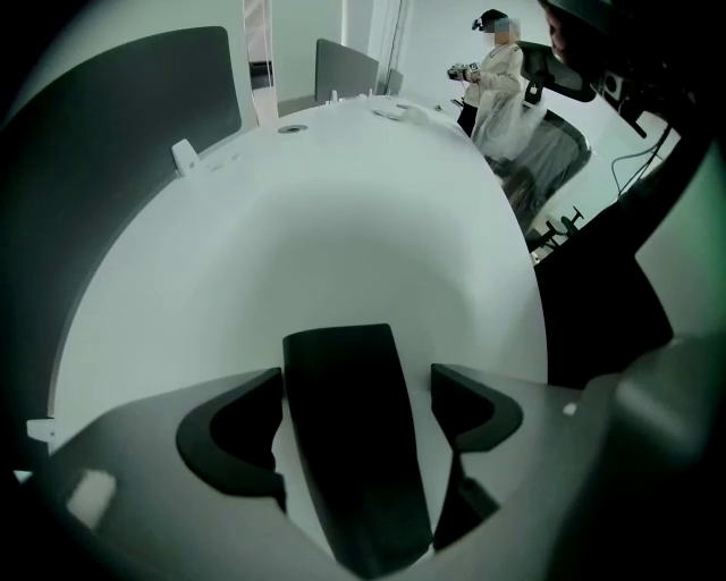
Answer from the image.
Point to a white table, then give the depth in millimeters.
(x=374, y=216), 171 millimetres
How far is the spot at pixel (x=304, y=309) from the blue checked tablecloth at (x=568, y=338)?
This photo doesn't show any blue checked tablecloth.
